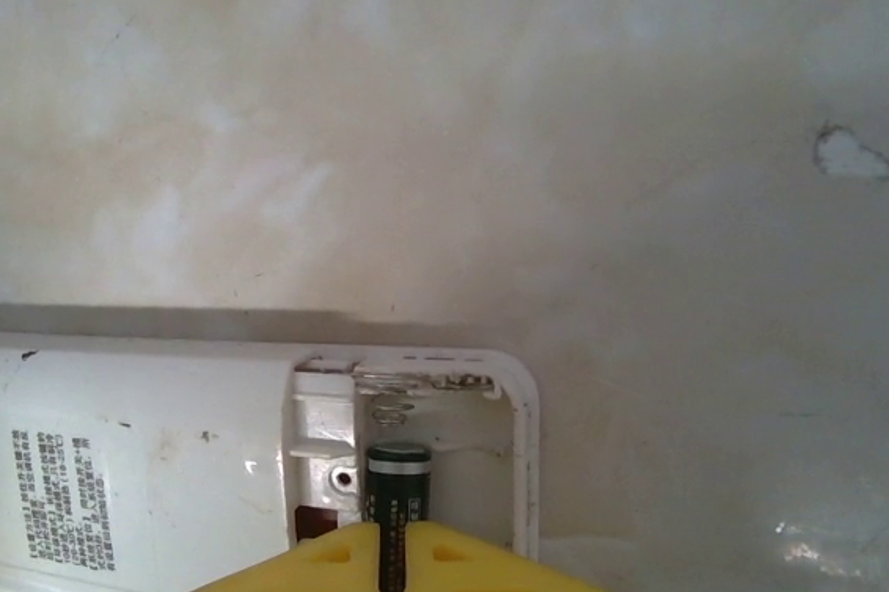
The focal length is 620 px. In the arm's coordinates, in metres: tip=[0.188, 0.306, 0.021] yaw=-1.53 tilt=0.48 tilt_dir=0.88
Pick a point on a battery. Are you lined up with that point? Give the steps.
Battery: pixel (398, 468)
Spot straight below the gripper: (417, 516)
Error right in the picture ≈ 0.003 m
Error up in the picture ≈ 0.014 m
Picture right, in the arm's axes = (cos(yaw), sin(yaw)) = (cos(-1.53), sin(-1.53)) = (0.041, -0.999)
Picture up, in the arm's axes = (-sin(yaw), cos(yaw)) = (0.999, 0.041)
Move = error right × picture right + error up × picture up = 0.003 × (0.041, -0.999) + 0.014 × (0.999, 0.041) = (0.014, -0.002) m
Goal = tip + move = (0.188, 0.306) + (0.014, -0.002) = (0.202, 0.304) m
Length of the move = √(0.014² + (-0.002)²) = 0.014 m
Lined up (within 0.02 m)? 0.014 < 0.02, so yes
